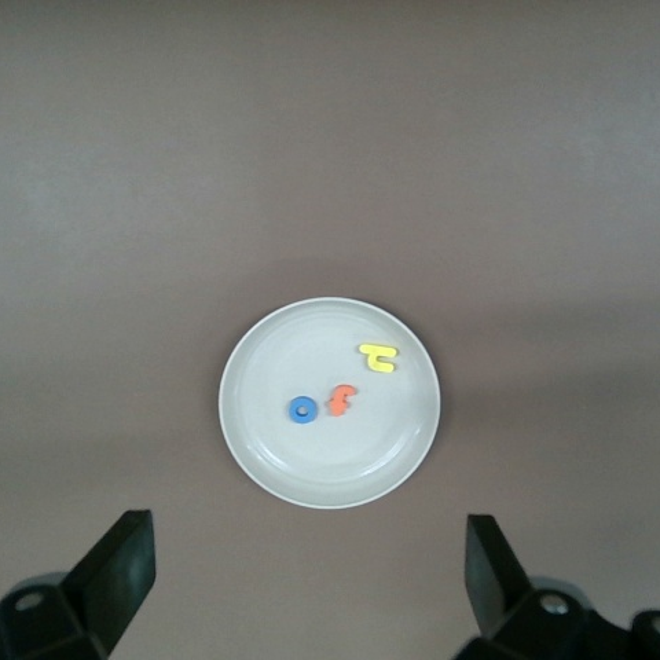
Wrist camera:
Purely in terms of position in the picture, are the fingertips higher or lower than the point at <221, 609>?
higher

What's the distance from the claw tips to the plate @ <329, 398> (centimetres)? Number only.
33.2

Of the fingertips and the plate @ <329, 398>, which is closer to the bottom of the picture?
the fingertips

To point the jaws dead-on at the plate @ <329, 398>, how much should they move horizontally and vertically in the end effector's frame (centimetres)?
left 0.5 and down 4.0

